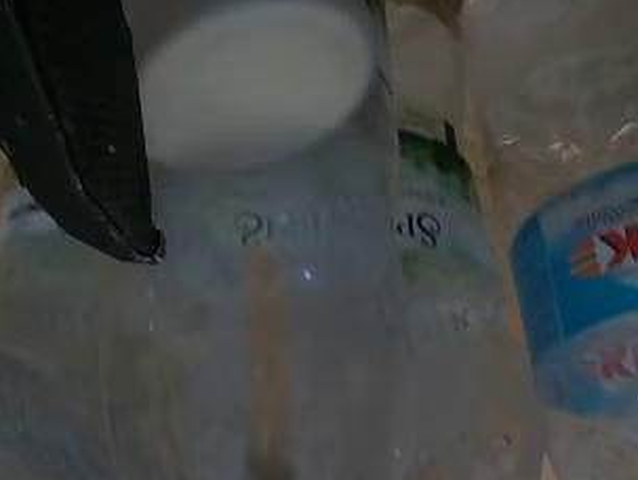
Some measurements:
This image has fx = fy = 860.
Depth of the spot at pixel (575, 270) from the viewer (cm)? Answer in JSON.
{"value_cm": 19.5}
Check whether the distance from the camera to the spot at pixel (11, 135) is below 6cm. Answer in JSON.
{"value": false}
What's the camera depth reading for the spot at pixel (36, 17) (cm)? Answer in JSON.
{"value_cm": 7.0}
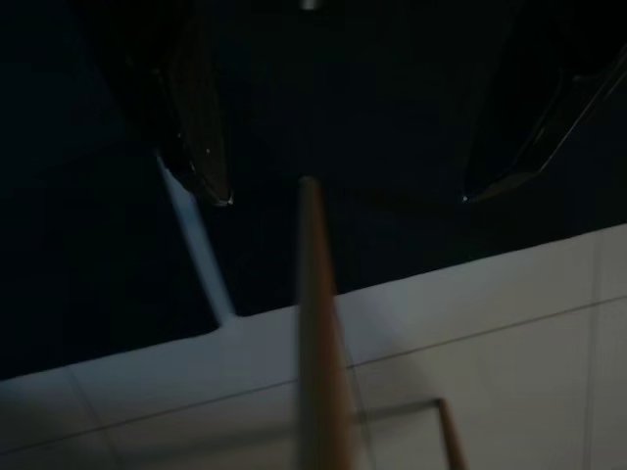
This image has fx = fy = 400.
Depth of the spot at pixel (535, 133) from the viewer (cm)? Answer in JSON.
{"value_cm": 7.6}
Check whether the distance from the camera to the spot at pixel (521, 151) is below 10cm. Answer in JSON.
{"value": true}
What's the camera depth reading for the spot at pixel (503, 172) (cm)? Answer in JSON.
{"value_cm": 8.9}
